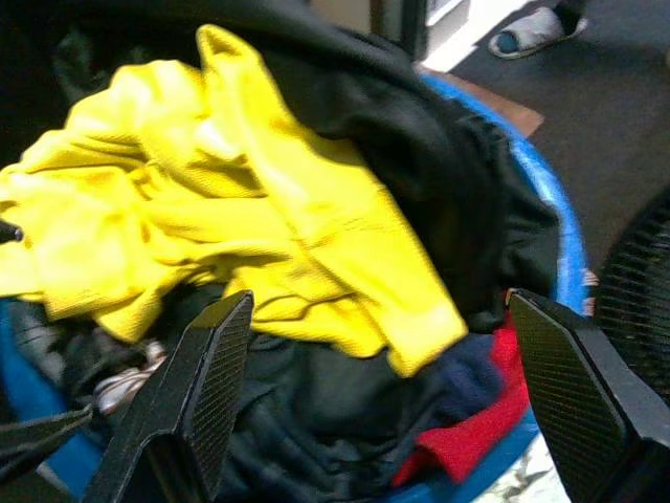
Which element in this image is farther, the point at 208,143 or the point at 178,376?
the point at 208,143

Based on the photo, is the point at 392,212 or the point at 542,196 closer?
the point at 392,212

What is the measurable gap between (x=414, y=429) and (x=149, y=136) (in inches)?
6.67

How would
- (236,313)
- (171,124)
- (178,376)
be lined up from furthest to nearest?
(171,124), (236,313), (178,376)

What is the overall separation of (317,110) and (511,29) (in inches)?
44.09

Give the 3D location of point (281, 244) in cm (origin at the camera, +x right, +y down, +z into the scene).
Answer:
(-2.2, -0.2, 17.7)

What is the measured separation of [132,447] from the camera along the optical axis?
0.064 m

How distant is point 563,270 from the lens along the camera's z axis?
20.7 cm

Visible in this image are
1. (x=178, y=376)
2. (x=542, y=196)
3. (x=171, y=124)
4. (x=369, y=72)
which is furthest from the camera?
(x=542, y=196)

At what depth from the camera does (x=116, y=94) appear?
20.0cm

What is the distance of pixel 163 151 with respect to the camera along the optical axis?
18.3 cm

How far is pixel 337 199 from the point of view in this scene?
165mm

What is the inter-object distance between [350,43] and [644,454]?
0.441 ft

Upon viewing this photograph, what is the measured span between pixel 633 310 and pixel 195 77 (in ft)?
1.118

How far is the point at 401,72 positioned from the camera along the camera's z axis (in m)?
0.142

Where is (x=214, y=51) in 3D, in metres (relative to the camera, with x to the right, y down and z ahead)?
(-0.049, -0.081, 0.174)

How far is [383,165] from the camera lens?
16.4 centimetres

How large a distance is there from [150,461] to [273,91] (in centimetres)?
14.1

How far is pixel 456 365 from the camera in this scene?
186 mm

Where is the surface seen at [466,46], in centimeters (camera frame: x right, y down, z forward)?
(34.8, -52.9, 110.1)

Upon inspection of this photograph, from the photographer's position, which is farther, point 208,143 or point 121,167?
point 121,167

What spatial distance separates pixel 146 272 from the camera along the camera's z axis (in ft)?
0.675

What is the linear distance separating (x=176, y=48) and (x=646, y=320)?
361 mm
